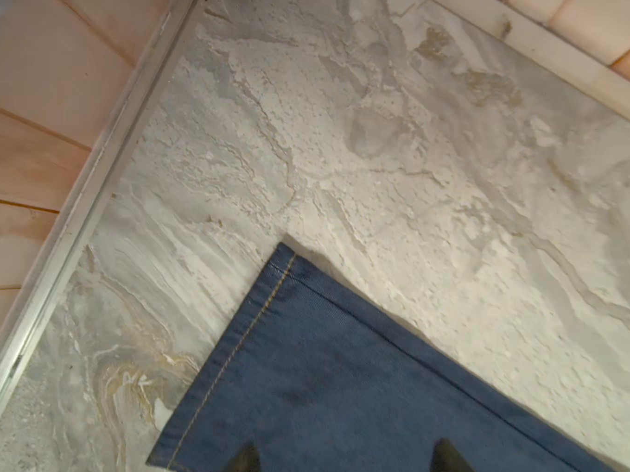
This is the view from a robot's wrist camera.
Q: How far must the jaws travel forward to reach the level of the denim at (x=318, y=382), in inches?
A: The denim at (x=318, y=382) is 3.6 inches ahead.
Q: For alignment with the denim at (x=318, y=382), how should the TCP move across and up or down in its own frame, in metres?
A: Move the gripper 0.018 metres to the left and 0.063 metres down.
